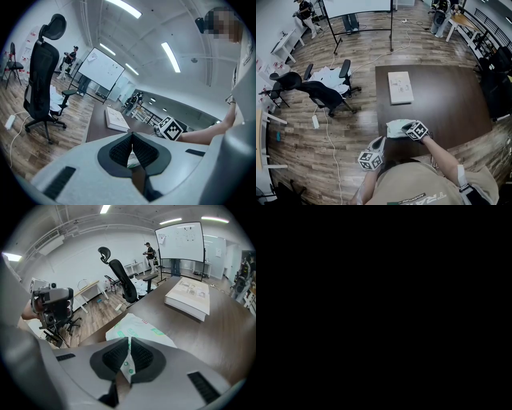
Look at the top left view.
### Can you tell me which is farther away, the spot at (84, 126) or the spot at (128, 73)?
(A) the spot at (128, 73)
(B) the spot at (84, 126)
(A)

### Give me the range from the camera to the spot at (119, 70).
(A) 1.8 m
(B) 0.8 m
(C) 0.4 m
(A)

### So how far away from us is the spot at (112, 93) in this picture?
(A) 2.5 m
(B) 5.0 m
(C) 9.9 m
(B)

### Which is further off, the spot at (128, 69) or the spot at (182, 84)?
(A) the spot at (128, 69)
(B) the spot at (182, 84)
(A)

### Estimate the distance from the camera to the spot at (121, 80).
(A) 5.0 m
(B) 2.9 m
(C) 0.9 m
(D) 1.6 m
(A)

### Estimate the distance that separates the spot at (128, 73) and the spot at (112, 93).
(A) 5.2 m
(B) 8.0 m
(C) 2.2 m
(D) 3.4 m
(C)

